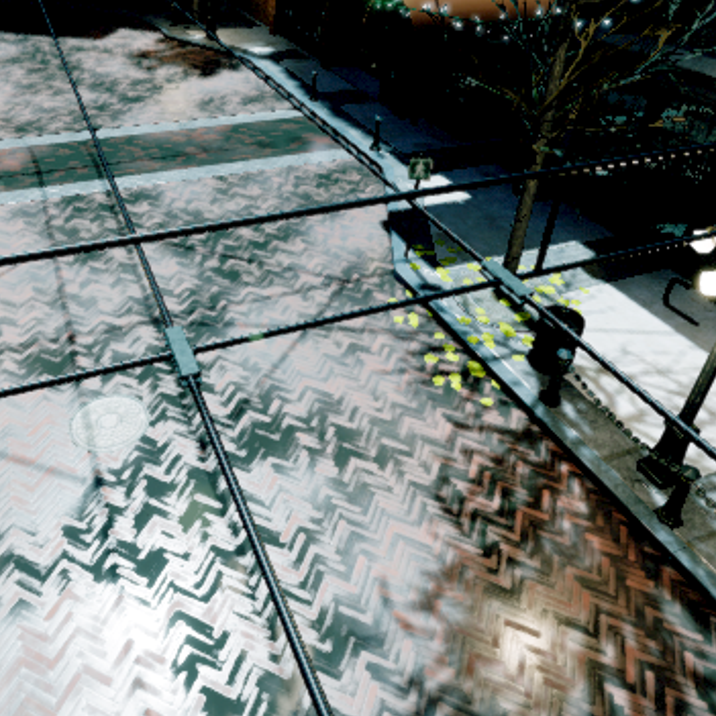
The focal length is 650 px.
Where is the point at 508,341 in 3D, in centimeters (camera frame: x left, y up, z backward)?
(-228, 33, -1053)

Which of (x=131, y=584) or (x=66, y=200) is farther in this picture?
(x=66, y=200)

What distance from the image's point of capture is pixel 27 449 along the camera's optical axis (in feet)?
26.4

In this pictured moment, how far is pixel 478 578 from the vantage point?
7.57 m

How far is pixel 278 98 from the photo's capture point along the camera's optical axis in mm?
18860

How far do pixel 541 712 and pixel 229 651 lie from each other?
287cm

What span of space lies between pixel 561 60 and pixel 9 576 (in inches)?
362

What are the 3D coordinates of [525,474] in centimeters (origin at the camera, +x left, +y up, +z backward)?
(-202, -136, -874)

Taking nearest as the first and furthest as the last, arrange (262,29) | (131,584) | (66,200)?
(131,584), (66,200), (262,29)

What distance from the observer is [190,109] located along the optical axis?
17.7 meters

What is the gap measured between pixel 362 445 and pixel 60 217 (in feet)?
26.6

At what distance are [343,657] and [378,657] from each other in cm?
33

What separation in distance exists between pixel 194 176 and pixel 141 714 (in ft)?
36.6

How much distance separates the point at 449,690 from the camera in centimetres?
667

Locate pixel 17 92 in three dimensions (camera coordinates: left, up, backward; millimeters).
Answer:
(10289, 7973, -17716)

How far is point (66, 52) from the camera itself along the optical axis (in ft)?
70.1

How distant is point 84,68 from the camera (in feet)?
65.6

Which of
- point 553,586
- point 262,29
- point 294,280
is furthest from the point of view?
point 262,29

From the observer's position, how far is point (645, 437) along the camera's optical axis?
9.27 m

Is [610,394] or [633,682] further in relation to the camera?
[610,394]

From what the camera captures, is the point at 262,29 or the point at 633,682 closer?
the point at 633,682

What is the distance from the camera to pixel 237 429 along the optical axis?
343 inches

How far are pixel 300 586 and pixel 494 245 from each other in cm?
789
